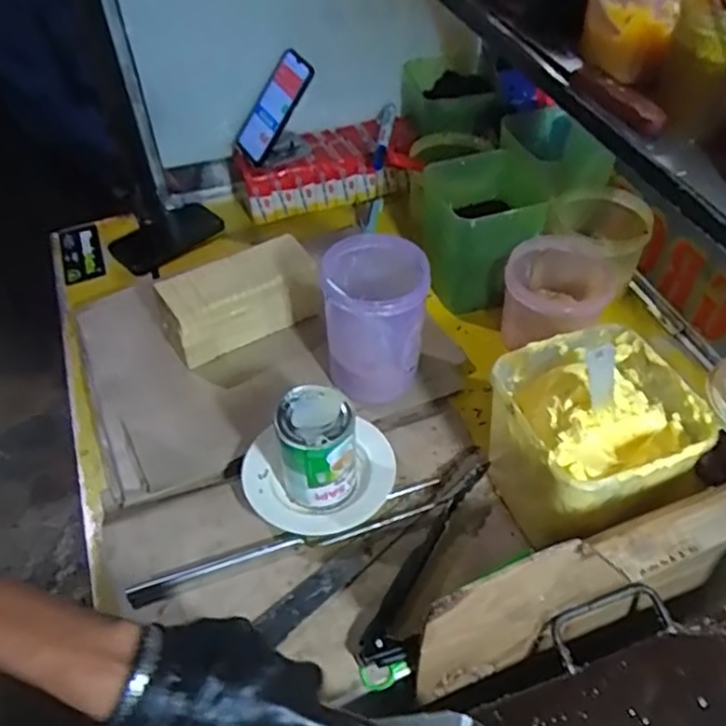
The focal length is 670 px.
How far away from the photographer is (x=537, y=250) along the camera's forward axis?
2.592 ft

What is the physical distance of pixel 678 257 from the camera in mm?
808

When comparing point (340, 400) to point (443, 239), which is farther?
point (443, 239)

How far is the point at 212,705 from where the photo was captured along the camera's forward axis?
396mm

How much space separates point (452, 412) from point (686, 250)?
0.35 metres

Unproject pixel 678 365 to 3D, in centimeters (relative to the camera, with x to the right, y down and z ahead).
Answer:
(39.0, 0.3, 81.1)

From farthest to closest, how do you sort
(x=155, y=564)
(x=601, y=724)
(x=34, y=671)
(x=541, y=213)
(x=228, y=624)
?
(x=541, y=213), (x=155, y=564), (x=601, y=724), (x=228, y=624), (x=34, y=671)

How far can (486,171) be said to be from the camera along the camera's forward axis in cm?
84.9

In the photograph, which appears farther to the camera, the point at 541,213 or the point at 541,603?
the point at 541,213

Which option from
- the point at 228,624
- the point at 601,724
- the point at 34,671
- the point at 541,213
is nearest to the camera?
the point at 34,671

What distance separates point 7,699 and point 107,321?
1079mm

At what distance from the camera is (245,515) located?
660mm

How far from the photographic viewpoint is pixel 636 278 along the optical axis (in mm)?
866

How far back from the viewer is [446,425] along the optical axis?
73.7 cm

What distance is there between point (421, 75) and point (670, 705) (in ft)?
2.81

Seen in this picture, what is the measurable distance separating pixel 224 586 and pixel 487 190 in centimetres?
56.7

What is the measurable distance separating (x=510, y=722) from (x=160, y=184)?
88.9 centimetres

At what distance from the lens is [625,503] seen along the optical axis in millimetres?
560

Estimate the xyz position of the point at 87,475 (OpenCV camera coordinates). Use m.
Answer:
(-0.294, 0.121, 0.727)

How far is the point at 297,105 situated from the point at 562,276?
41.5 cm

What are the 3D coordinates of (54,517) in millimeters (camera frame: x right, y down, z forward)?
(-826, 417, 1830)

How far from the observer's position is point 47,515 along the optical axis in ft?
6.05

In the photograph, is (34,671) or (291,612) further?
(291,612)
